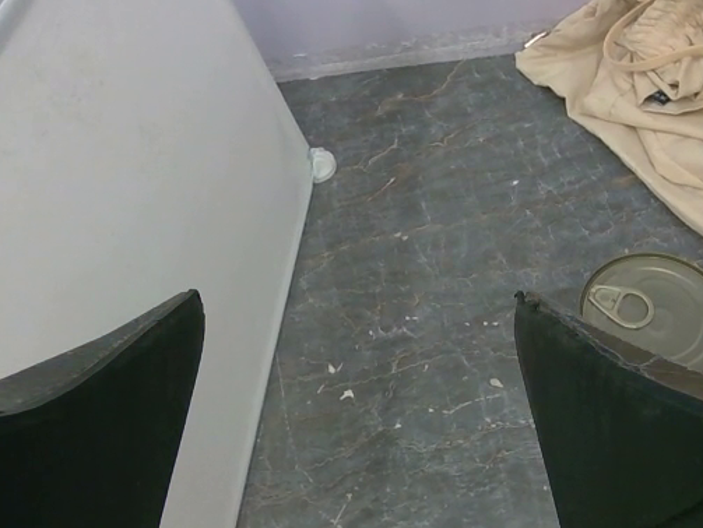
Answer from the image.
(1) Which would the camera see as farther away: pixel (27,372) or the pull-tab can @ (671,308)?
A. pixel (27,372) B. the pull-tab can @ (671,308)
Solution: B
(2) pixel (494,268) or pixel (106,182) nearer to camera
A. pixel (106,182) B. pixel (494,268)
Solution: A
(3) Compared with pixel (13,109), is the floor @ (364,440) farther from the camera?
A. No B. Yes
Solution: B
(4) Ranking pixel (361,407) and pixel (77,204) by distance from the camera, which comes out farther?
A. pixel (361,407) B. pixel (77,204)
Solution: A
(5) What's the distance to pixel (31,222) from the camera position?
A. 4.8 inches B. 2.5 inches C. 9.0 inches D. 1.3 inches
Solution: C
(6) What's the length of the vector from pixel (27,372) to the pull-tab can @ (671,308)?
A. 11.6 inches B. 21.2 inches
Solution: A
